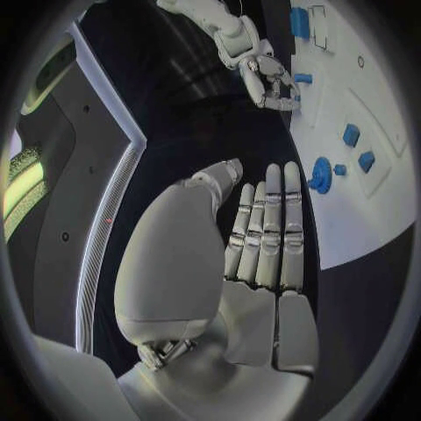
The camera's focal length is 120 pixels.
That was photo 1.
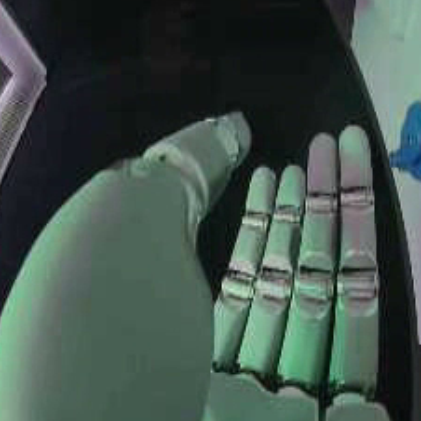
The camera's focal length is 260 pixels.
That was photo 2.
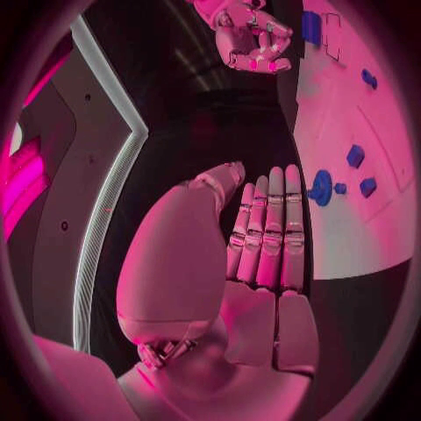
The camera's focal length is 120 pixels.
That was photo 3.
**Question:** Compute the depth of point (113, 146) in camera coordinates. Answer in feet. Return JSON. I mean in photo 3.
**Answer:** {"estimate_ft": 3.9}

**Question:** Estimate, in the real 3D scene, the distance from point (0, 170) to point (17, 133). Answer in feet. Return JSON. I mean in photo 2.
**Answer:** {"estimate_ft": 0.8}

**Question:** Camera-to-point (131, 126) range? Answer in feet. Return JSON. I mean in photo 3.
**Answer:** {"estimate_ft": 4.4}

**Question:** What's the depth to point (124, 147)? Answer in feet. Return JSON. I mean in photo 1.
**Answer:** {"estimate_ft": 4.5}

